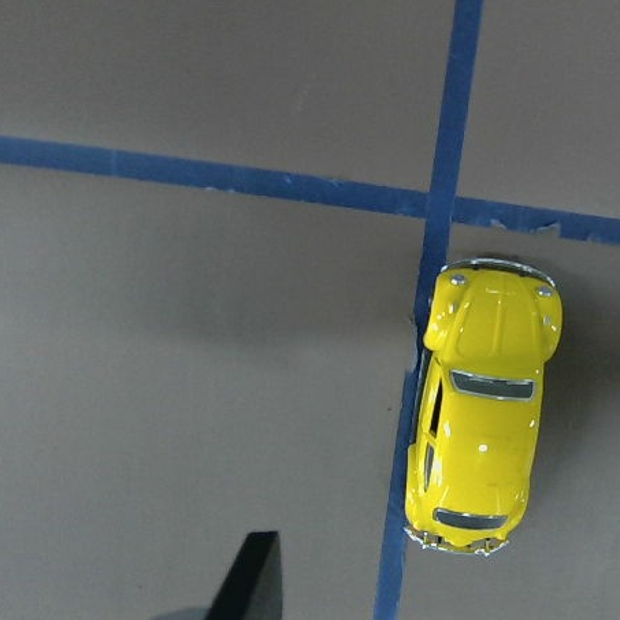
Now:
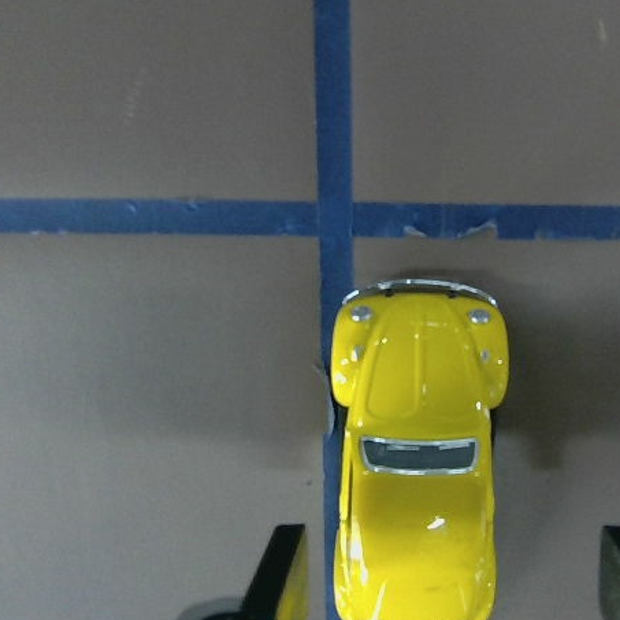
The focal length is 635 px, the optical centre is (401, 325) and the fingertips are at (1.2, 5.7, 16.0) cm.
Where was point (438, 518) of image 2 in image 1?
[502, 432]
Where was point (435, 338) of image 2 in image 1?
[512, 304]
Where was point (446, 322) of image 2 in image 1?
[520, 293]
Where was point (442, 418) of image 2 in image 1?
[511, 362]
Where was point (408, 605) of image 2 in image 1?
[472, 496]
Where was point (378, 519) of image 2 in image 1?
[458, 427]
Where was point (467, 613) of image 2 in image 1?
[511, 511]
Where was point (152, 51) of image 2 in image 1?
[322, 63]
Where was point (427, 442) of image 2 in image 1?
[499, 378]
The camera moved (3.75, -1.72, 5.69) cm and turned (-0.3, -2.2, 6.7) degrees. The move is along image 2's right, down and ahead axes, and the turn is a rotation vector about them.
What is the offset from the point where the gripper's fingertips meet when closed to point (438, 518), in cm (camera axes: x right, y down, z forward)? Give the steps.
Match in image 1: (502, 432)
Lens distortion: small
With the camera's turn undone = (502, 432) rotated by (0.3, 2.2, -6.7) degrees = (539, 415)
Disparity in y = 415 - 518 = -103 px
Pixels from centre = 415 - 325 = 90 px
Depth = (focal length * move down - pixels from centre * move ahead) / disparity = (635 * (-1.72) - 90 * 5.69) / (-103) = (-1092.2 - 512.1) / (-103) = -1604.3 / (-103) = 15.6 cm
Right of the camera = (x - centre x) * depth / focal length = (438 - 401) * 15.6 / 635 = 0.9 cm
Down from the camera = (y - centre y) * depth / focal length = (518 - 325) * 15.6 / 635 = 4.7 cm
From the fingertips = (right, down, depth) - fingertips = (0.9, 4.7, 15.6) - (1.2, 5.7, 16.0) = (-0.3, -1.0, -0.4) cm
Would closing now pinch that exact spot? maybe
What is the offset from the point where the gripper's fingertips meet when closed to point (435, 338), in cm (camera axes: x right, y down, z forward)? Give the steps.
Match in image 1: (512, 304)
Lens distortion: small
With the camera's turn undone = (512, 304) rotated by (0.3, 2.2, -6.7) degrees = (534, 286)
Disparity in x = 534 - 435 = 99 px
Pixels from centre = 534 - 401 = 133 px
Depth = (focal length * move right - pixels from centre * move ahead) / disparity = (635 * 3.75 - 133 * 5.69) / 99 = (2381.25 - 756.77) / 99 = 1624.48 / 99 = 16.4 cm
Right of the camera = (x - centre x) * depth / focal length = (435 - 401) * 16.4 / 635 = 0.9 cm
Down from the camera = (y - centre y) * depth / focal length = (338 - 325) * 16.4 / 635 = 0.3 cm
From the fingertips = (right, down, depth) - fingertips = (0.9, 0.3, 16.4) - (1.2, 5.7, 16.0) = (-0.3, -5.4, 0.4) cm
Would closing now pinch that exact spot? no
